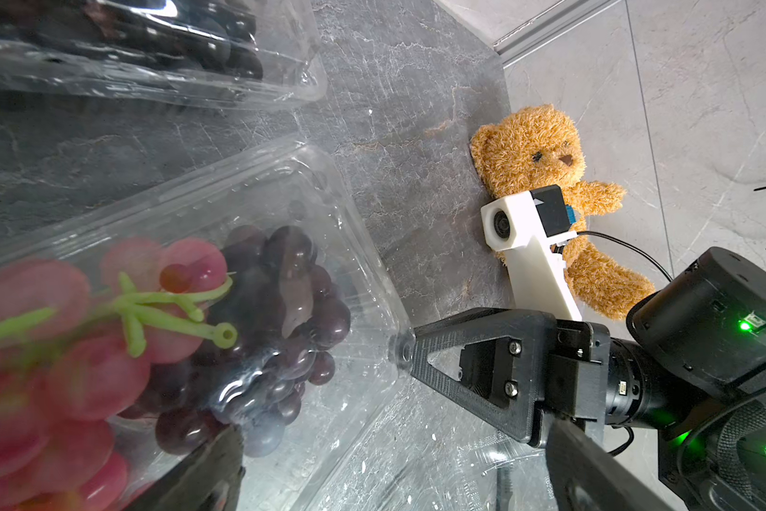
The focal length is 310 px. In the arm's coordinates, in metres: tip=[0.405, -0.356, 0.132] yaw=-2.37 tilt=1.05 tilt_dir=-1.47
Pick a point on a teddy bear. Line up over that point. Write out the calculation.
Teddy bear: at (527, 153)
Going straight down, the gripper lands at: (241, 411)
Gap right in the picture ≈ 0.268 m
Gap up in the picture ≈ 0.247 m
Picture right, in the arm's axes = (cos(yaw), sin(yaw)) = (cos(-2.37), sin(-2.37)) = (-0.717, -0.697)
Picture up, in the arm's axes = (-sin(yaw), cos(yaw)) = (0.697, -0.717)
Move = gap right × picture right + gap up × picture up = 0.268 × (-0.717, -0.697) + 0.247 × (0.697, -0.717) = (-0.020, -0.364) m
Goal = tip + move = (0.405, -0.356) + (-0.020, -0.364) = (0.385, -0.720) m
Distance to move = √((-0.020)² + (-0.364)²) = 0.365 m
Lined up already (within 0.02 m)? 0.365 ≥ 0.02, so no
